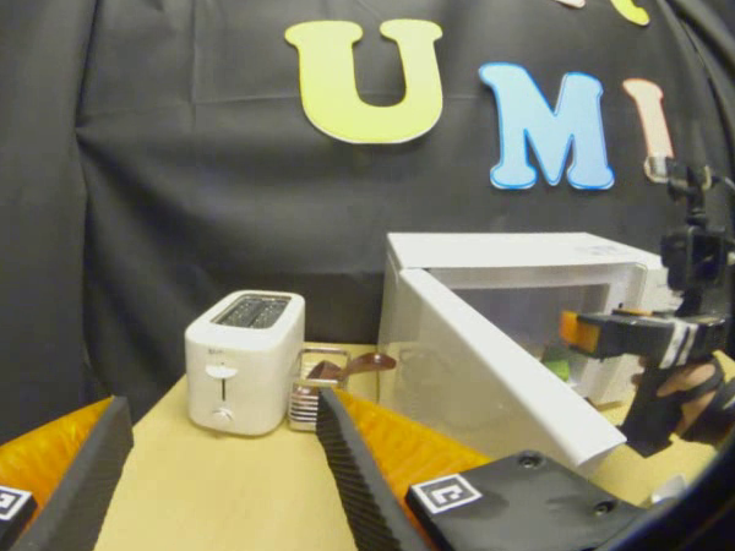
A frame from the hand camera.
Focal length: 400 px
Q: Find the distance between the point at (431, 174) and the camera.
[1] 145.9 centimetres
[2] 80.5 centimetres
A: [2]
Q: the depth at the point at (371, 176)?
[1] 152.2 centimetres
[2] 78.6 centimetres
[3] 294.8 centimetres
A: [2]
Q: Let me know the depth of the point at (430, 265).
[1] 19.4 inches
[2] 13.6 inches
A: [1]
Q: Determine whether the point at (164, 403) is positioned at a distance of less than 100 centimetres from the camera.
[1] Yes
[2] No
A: [1]
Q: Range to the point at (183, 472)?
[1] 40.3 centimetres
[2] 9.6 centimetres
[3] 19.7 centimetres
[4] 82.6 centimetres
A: [1]
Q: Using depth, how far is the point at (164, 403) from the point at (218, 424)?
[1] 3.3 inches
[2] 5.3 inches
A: [2]
